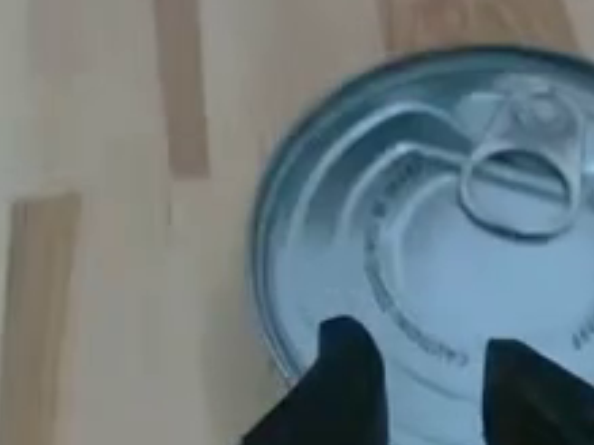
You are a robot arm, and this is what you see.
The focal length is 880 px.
Prompt: Which is at less depth: the point at x=240, y=23 or the point at x=592, y=416?
Response: the point at x=592, y=416

Prompt: From this vantage point, how far off is the point at x=532, y=221 (cm)?
Response: about 14.8 centimeters

Prompt: Am I right that the point at x=104, y=383 is closer to the camera than the point at x=438, y=269, or not?
Response: no

Prompt: In three-dimensional space, how far apart are the point at x=294, y=297 and the point at x=592, y=416 (cm)?
Response: about 6.9 centimeters

Prompt: Please estimate how far the point at x=429, y=96 lies from the point at x=240, y=23. Give it in cm.
Response: about 7.6 centimeters

Prompt: How far from the camera would you say the point at x=294, y=297 is (cm)?
Response: about 14.2 centimeters

